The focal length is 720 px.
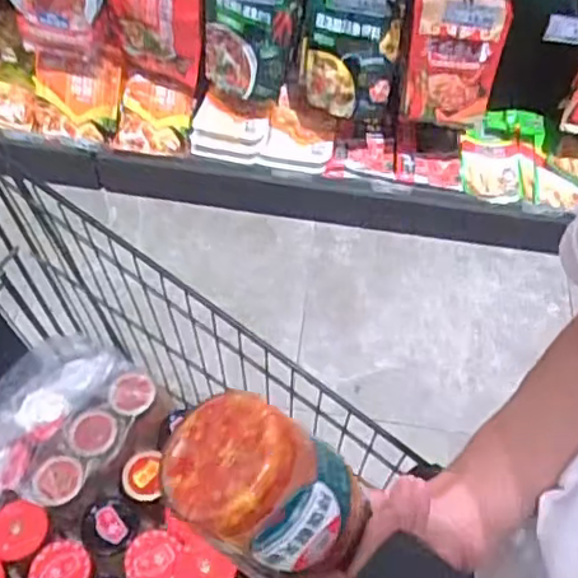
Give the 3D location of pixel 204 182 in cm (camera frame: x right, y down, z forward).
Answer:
(-18.9, -23.7, 159.4)

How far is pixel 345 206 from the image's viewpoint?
159.6 cm

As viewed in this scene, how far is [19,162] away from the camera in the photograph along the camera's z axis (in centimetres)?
158.4

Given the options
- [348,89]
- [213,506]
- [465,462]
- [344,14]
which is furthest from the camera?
[348,89]

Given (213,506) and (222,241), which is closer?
(213,506)

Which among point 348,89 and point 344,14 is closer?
point 344,14

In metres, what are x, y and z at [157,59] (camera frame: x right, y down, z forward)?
(-0.272, -0.475, 1.470)

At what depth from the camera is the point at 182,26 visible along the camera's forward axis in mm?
1399

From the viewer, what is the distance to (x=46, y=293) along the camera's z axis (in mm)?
888

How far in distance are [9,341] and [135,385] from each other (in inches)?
6.23

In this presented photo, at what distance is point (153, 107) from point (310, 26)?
1.428 feet

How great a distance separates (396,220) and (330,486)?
1.327m

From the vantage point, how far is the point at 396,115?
1477 millimetres

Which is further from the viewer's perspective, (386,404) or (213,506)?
(386,404)

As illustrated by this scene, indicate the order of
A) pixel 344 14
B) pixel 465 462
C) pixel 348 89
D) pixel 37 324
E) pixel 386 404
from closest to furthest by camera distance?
pixel 465 462 → pixel 37 324 → pixel 344 14 → pixel 348 89 → pixel 386 404

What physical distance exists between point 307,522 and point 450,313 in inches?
50.16

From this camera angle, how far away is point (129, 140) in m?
1.541

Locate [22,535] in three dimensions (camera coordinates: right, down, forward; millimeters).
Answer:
(-297, 275, 811)

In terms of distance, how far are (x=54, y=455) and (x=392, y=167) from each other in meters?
0.975

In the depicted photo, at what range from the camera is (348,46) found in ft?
4.315

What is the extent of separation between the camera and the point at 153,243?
161.4cm

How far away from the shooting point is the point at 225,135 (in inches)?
58.71

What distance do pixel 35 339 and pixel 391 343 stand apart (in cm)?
97.0
